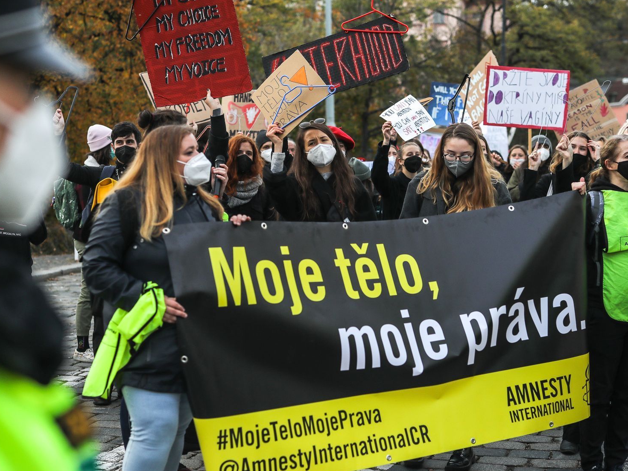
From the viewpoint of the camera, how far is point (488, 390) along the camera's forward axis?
4476mm

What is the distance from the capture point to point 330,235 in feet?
14.3

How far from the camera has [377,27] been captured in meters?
7.89

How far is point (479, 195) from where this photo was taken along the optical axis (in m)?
5.22

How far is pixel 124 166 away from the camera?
6.25 m

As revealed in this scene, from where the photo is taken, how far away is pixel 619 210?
4706mm

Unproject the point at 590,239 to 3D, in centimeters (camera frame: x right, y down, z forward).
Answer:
(158, 2, 483)

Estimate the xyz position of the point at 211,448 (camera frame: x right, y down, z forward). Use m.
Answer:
(-0.45, 0.94, 3.74)

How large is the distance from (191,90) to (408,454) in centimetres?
354

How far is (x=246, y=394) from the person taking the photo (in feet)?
12.7

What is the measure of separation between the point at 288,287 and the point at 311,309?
0.52ft

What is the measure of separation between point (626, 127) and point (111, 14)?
53.9ft

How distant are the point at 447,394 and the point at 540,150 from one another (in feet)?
12.3

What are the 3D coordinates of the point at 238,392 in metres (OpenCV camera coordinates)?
(-0.34, 0.71, 3.84)

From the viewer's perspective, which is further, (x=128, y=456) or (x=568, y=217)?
(x=568, y=217)

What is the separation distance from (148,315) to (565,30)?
121ft

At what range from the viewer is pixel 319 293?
4.16 m

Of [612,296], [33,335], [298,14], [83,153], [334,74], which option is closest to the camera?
[33,335]

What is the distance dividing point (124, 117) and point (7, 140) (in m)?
20.2

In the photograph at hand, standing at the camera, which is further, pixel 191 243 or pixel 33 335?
pixel 191 243

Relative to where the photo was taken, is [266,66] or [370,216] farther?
[266,66]

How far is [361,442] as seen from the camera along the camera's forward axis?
4.11m

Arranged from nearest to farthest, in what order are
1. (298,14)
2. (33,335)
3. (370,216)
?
(33,335), (370,216), (298,14)
